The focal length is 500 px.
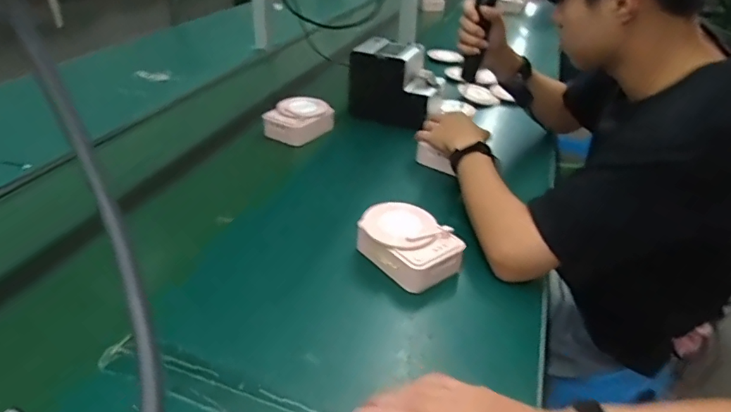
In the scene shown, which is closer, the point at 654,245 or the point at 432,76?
the point at 654,245

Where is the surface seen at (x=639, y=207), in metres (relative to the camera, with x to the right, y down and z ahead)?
(0.346, 0.001, 0.630)

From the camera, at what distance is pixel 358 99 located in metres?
1.06

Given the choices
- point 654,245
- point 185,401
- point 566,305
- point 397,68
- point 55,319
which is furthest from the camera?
point 397,68

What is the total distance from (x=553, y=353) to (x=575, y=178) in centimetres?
39.1

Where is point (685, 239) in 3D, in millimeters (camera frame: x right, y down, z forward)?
(417, 44, 652)

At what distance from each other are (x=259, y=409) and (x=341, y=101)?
71.9 centimetres

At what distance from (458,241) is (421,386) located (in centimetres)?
29.1

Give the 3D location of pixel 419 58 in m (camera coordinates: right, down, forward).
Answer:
(0.117, -0.322, 1.091)

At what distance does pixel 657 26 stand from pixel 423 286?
1.440ft

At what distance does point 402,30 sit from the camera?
1.29m

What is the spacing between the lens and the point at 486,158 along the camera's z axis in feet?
2.55

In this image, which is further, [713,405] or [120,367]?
[120,367]

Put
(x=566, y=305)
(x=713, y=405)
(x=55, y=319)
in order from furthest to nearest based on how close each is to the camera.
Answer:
(x=566, y=305) → (x=55, y=319) → (x=713, y=405)

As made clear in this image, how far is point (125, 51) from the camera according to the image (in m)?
1.26

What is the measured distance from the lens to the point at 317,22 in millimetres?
1027

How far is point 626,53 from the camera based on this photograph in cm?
66.7

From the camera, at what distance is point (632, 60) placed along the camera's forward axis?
0.67 m

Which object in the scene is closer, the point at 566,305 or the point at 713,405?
the point at 713,405

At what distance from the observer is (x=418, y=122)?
1.05 meters

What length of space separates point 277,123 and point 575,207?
23.33 inches

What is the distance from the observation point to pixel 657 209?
63.2 cm

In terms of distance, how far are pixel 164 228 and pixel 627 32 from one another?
76.6cm
